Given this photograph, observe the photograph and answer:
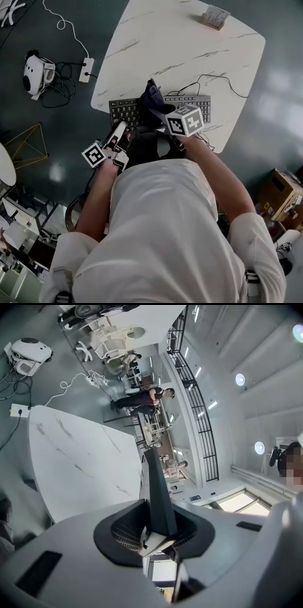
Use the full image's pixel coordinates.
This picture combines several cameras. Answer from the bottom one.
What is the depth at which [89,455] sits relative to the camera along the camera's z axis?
0.221 metres

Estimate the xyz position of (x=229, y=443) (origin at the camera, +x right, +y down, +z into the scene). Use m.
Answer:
(4.332, -0.685, 3.991)

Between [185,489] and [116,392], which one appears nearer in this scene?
[116,392]

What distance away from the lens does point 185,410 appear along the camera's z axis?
144.22 inches

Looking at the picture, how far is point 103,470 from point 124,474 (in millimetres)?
151

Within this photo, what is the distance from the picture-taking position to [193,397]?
12.723 feet

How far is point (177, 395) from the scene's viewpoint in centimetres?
361.1

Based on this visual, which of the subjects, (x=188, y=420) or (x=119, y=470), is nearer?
(x=119, y=470)

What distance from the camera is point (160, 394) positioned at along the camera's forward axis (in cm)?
182.7

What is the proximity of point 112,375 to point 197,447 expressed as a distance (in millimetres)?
4451

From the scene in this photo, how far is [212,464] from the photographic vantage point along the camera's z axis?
13.353 feet

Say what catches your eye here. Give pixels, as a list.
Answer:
- thin dark slab [158, 488]

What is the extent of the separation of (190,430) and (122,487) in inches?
160.59

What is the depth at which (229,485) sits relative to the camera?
332.3cm

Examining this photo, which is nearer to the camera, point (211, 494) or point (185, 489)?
point (211, 494)

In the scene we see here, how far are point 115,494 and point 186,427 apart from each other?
413.3 centimetres

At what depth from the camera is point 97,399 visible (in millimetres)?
1407

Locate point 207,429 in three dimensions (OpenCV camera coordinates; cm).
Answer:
(278.9, -129.1, 389.0)
